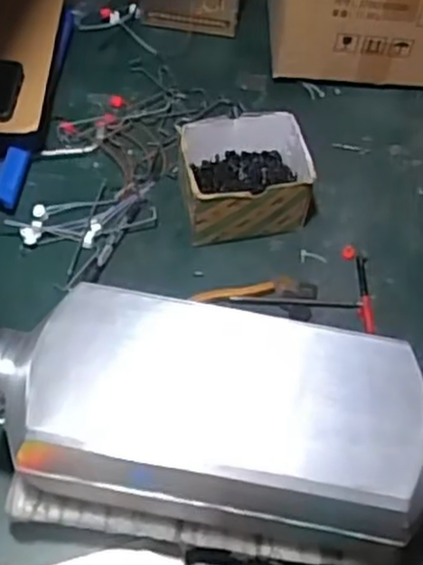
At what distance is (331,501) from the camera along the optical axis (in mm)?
514

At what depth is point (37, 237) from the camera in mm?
810

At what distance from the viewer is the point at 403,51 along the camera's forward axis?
0.911 m

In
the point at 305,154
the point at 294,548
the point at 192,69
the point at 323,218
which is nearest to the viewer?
the point at 294,548

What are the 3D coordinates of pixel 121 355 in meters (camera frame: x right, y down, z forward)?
(-0.067, 0.053, 0.547)

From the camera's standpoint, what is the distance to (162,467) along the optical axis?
516 millimetres

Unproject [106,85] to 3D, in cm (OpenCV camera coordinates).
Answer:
(-14.7, -27.4, 95.8)

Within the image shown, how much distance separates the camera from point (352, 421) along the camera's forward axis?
1.728ft

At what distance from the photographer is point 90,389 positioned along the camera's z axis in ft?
1.747

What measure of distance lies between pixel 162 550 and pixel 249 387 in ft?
0.695

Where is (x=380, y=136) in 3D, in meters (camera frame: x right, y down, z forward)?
(0.230, -0.197, 0.928)

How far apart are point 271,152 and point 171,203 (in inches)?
5.52

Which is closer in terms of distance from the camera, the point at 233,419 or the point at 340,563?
the point at 233,419

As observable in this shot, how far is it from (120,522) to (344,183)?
48.8 centimetres

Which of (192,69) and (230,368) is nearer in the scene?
(230,368)

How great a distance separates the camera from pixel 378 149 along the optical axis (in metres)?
0.920

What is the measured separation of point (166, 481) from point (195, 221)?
332 millimetres

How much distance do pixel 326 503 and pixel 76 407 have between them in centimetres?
18.9

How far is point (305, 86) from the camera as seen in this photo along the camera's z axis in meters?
0.972

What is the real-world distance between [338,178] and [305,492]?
0.487 metres

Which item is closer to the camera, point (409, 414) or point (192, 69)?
point (409, 414)

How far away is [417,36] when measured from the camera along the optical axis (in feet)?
2.927

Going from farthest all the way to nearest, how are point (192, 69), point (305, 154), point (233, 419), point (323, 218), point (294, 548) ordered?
1. point (192, 69)
2. point (323, 218)
3. point (305, 154)
4. point (294, 548)
5. point (233, 419)
